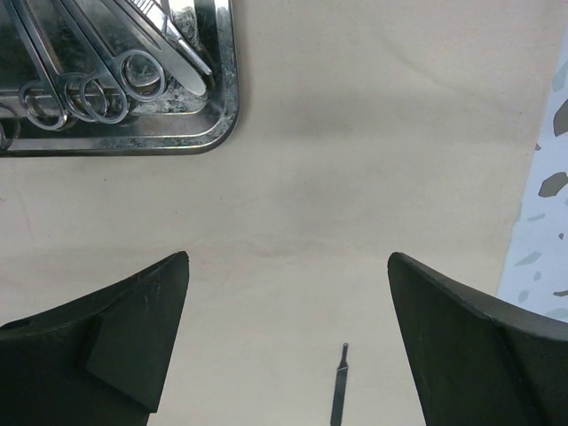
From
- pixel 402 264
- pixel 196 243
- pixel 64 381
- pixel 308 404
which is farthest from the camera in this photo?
pixel 308 404

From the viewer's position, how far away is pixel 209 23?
184 millimetres

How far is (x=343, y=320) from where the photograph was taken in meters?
0.288

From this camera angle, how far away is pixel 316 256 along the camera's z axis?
258mm

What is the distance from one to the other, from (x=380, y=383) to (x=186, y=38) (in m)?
0.319

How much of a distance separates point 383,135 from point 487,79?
63mm

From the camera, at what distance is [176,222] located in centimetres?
25.0

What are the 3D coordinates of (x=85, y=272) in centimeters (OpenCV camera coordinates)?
(-16.5, 4.3, 27.7)

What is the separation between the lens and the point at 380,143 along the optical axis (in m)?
0.214

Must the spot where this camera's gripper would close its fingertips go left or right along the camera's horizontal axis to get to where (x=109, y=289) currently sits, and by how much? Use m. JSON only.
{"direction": "left", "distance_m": 0.051}

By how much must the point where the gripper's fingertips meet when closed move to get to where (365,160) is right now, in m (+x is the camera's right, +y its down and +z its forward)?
(0.048, -0.055, 0.070)

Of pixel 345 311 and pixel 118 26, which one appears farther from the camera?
pixel 345 311

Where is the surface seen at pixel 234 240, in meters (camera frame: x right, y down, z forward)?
(-0.041, 0.016, 0.255)

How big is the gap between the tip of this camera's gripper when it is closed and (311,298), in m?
0.137

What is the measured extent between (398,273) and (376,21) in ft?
0.435

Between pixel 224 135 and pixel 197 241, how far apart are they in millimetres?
85

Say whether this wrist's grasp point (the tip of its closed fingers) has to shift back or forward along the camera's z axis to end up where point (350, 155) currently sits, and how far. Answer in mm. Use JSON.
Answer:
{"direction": "forward", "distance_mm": 69}

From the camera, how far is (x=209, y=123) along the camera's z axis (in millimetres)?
212

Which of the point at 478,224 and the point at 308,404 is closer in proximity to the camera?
the point at 478,224

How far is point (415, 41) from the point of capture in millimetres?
185

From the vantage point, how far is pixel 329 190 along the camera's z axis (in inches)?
9.10

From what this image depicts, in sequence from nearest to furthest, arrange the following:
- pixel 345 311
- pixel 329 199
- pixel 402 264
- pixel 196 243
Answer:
pixel 402 264, pixel 329 199, pixel 196 243, pixel 345 311

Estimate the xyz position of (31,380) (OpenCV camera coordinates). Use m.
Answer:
(-0.045, 0.028, 0.060)

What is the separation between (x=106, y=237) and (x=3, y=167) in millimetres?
80

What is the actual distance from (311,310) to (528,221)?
0.168 m

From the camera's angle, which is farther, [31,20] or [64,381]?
[31,20]

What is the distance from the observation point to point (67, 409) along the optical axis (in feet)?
0.234
